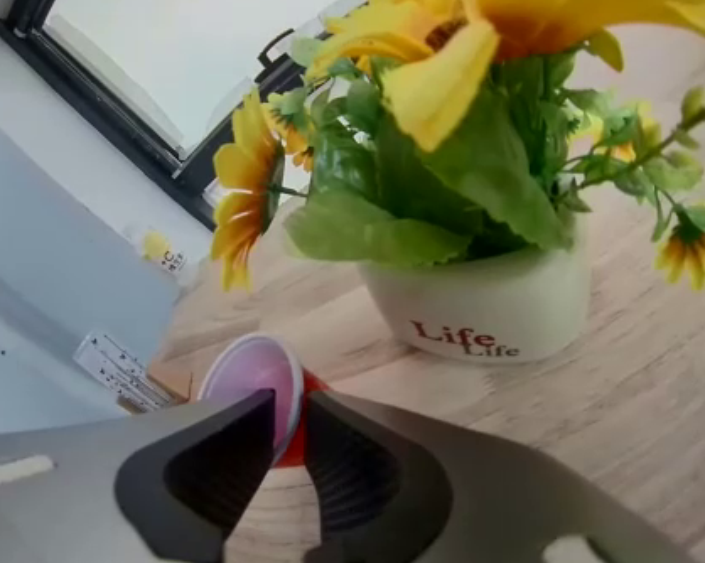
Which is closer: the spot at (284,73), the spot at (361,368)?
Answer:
spot at (361,368)
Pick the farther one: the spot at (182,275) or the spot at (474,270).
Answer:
spot at (182,275)
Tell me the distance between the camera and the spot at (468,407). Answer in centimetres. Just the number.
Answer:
13.2
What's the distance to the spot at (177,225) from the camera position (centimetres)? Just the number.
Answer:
61.1
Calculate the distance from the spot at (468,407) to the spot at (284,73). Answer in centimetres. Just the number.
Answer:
74.8
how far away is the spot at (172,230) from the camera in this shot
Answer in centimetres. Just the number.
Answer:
58.6
